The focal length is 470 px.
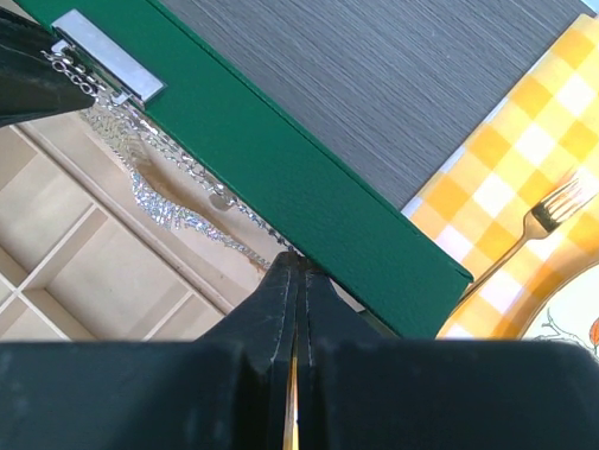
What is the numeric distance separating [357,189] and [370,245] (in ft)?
0.054

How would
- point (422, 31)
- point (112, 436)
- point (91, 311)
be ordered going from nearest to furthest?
point (112, 436) → point (91, 311) → point (422, 31)

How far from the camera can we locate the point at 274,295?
0.347 feet

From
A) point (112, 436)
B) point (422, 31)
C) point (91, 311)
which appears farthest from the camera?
point (422, 31)

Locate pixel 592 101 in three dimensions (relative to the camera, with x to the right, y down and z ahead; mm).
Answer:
(229, -96, 353)

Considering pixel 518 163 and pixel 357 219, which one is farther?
pixel 518 163

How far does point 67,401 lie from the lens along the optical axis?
0.032 meters

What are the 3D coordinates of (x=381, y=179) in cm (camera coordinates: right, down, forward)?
(6.2, -3.4, 34.8)

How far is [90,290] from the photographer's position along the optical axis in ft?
1.076

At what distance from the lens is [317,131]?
0.348m

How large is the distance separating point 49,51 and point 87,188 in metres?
0.152

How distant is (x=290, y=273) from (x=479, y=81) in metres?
0.300

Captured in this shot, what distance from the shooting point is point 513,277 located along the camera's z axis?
0.345 m

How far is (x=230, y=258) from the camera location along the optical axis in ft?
0.850

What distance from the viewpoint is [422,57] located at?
355mm

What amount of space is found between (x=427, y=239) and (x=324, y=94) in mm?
240

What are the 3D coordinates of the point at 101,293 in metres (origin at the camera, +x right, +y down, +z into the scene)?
(-0.139, 0.048, 0.328)

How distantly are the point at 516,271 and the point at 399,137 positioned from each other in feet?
0.438

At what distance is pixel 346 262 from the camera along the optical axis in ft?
0.417

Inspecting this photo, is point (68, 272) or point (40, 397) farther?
point (68, 272)

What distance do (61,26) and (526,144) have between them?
0.329m

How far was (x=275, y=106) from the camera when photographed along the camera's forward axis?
13.3cm

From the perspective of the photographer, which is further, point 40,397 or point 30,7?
point 30,7
